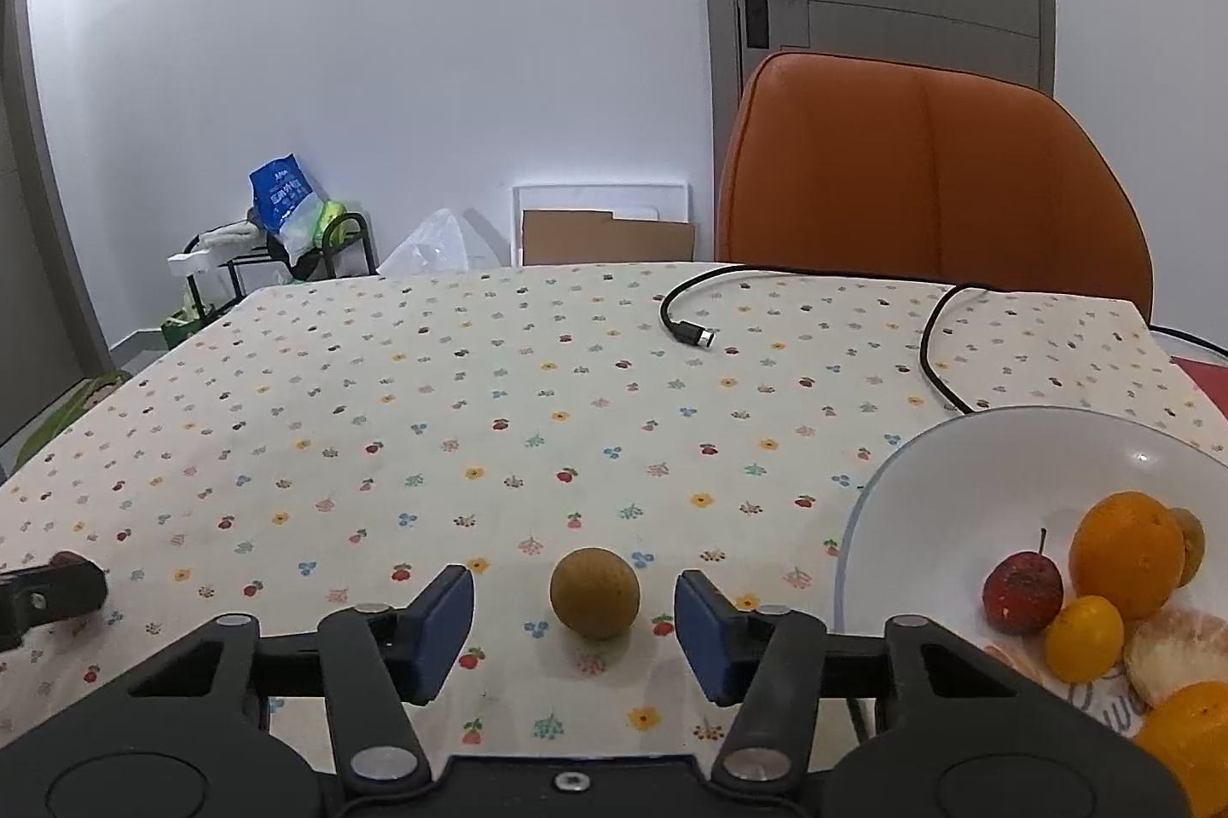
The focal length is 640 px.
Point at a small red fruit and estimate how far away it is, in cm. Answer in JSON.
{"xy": [1022, 595], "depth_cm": 14.3}
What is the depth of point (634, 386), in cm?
29.2
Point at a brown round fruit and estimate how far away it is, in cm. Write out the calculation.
Pixel: (595, 603)
Edge pixels: (553, 569), (636, 618)
Size in pixels = √((636 − 553)² + (618 − 569)²) = 96 px
Actual size ≈ 2.7 cm
Distance = focal length × actual size / size in pixels = 640 × 2.7 / 96 = 18.0 cm
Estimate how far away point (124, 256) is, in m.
2.075
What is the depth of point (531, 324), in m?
0.363
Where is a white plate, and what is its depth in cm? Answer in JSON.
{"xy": [973, 463], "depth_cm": 17.7}
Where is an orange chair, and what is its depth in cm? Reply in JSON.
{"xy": [930, 181], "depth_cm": 49.8}
